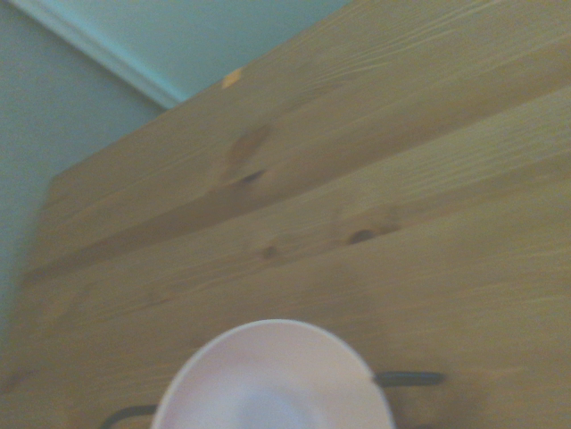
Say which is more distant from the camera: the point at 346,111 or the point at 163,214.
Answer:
The point at 163,214.
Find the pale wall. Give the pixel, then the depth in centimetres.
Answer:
214,36, 88.6 centimeters
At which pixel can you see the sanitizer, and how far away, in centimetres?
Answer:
I can't spot any sanitizer.
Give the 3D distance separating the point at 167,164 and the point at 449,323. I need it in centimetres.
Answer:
Around 37.1 centimeters.
